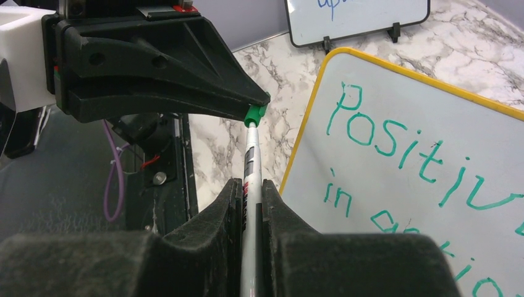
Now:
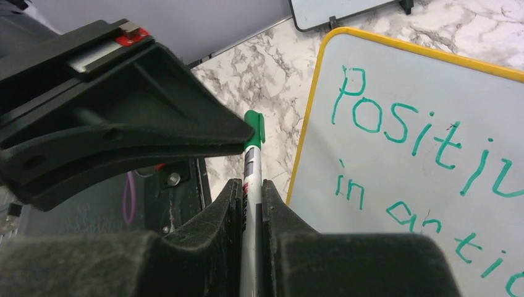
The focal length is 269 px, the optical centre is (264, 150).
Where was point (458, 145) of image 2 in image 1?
[440, 161]
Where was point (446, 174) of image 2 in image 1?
[427, 187]
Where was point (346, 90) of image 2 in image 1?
[343, 104]
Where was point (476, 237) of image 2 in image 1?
[450, 245]
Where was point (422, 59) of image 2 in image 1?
[414, 83]
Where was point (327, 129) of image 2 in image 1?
[322, 139]
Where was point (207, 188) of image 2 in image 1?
[193, 189]
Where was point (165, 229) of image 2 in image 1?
[147, 228]
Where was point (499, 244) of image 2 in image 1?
[469, 252]
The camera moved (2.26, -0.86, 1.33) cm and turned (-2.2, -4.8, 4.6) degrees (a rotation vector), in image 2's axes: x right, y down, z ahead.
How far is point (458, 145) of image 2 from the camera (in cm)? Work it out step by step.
Match in image 1: (440, 161)
Lens distortion: small
Corrected for the turn = (440, 161) rotated by (2.2, 4.8, -4.6) degrees = (474, 135)
Shift in x = 474 - 458 = 16 px
Pixels from centre = 474 - 264 = 210 px
Depth = (focal length × move right - pixels from centre × move ahead) / shift = (269 × 2.26 - 210 × 1.33) / 16 = (607.94 - 279.3) / 16 = 328.64 / 16 = 20.5 cm
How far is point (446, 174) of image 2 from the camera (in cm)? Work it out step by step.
Match in image 1: (427, 187)
Lens distortion: small
Corrected for the turn = (427, 187) rotated by (2.2, 4.8, -4.6) degrees = (461, 164)
Shift in x = 461 - 446 = 15 px
Pixels from centre = 461 - 264 = 197 px
Depth = (focal length × move right - pixels from centre × move ahead) / shift = (269 × 2.26 - 197 × 1.33) / 15 = (607.94 - 262.01) / 15 = 345.93 / 15 = 23.1 cm
